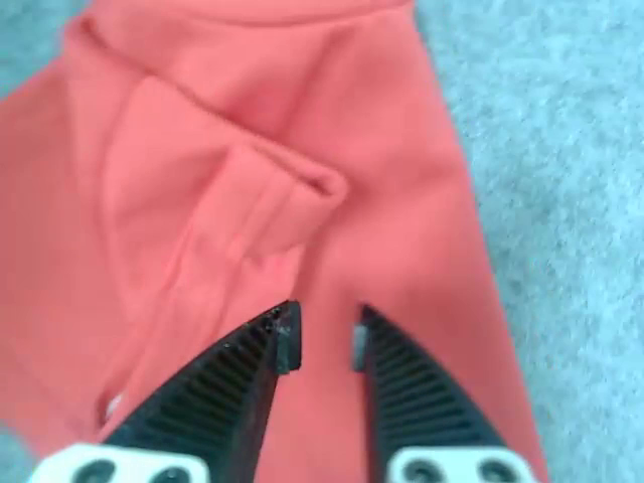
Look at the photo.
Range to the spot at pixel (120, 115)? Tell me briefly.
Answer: About 0.137 m.
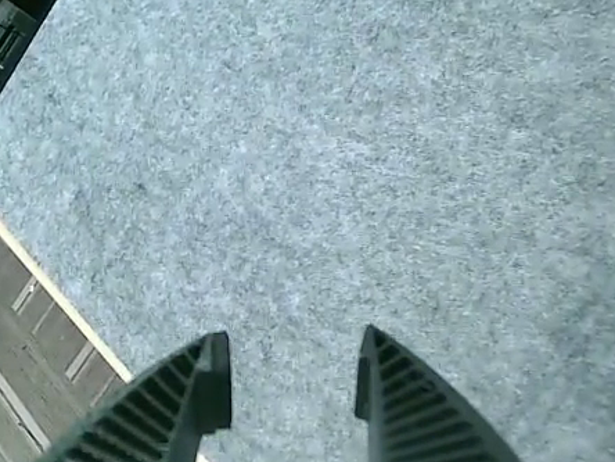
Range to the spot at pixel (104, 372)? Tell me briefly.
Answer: About 1.217 m.
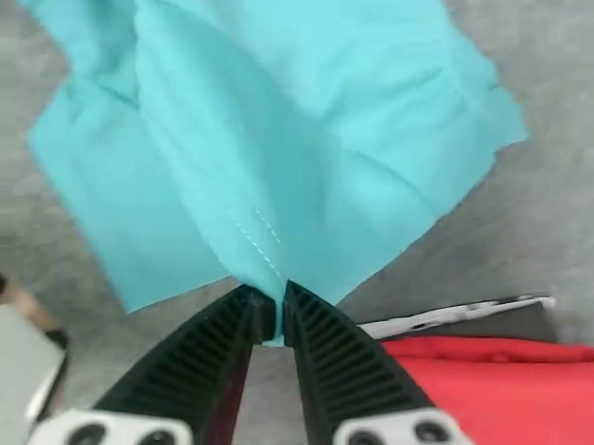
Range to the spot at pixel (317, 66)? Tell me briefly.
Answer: About 0.210 m.
